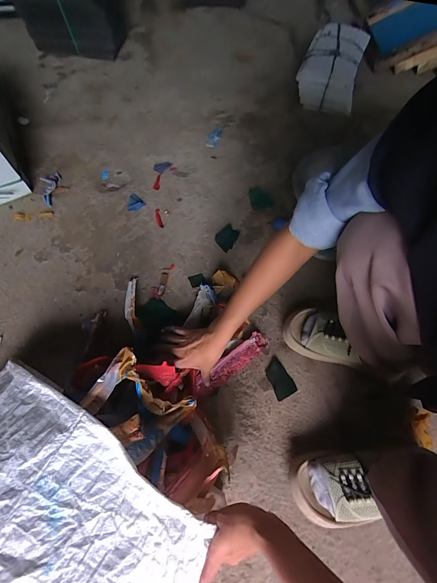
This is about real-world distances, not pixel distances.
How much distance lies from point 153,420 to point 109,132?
80.4 centimetres

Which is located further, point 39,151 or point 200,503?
point 39,151

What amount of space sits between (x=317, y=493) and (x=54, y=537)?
0.37 metres

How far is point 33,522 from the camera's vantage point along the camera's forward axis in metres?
0.34

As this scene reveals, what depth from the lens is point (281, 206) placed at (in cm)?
73.3

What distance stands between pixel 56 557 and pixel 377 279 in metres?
0.47

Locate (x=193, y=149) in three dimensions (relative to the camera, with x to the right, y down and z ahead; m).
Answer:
(-0.073, -0.409, 0.802)

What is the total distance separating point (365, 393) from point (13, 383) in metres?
0.62

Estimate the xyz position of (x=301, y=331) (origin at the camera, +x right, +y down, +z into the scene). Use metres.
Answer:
(0.168, 0.082, 0.560)

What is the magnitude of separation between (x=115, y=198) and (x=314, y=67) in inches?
28.04

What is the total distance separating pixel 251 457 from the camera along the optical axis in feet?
1.61

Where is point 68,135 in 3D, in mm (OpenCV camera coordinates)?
(-442, -461, 821)

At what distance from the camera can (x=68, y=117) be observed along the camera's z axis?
2.795 ft

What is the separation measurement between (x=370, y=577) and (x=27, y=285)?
819mm

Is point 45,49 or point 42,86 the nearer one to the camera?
point 42,86

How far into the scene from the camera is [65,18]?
90.1cm

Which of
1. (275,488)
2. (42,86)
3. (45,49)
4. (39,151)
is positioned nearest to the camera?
(275,488)

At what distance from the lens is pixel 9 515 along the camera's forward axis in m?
0.34

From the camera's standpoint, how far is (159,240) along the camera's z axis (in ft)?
2.24

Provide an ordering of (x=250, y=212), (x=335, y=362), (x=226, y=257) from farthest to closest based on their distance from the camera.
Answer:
(x=250, y=212), (x=226, y=257), (x=335, y=362)

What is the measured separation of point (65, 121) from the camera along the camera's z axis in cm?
84.9

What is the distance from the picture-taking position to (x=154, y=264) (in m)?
0.65

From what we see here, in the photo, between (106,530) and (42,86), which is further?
(42,86)
